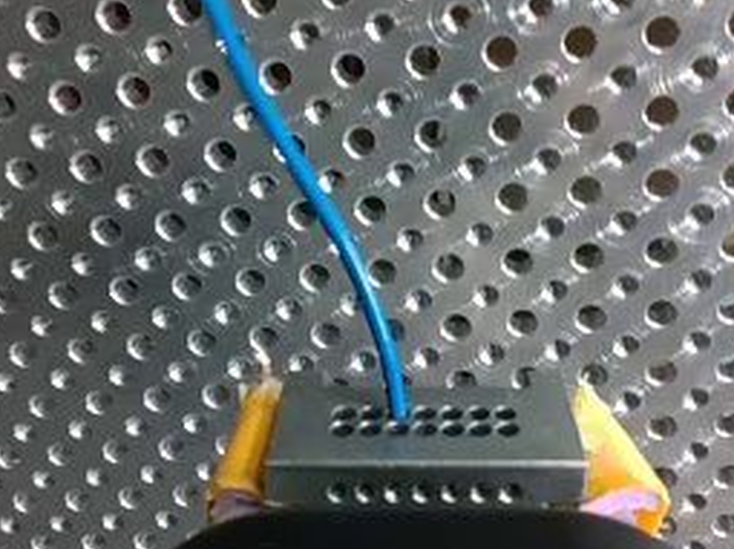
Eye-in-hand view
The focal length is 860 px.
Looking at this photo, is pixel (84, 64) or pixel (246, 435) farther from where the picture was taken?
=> pixel (84, 64)
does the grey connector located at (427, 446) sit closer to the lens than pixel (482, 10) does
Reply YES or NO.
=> YES
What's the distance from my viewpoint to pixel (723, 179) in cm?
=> 23.1 centimeters
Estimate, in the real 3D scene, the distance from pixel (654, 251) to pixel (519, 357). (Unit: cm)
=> 5.1 centimeters
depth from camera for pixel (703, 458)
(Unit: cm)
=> 26.7 centimeters
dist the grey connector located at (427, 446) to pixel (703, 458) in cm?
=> 18.8 centimeters
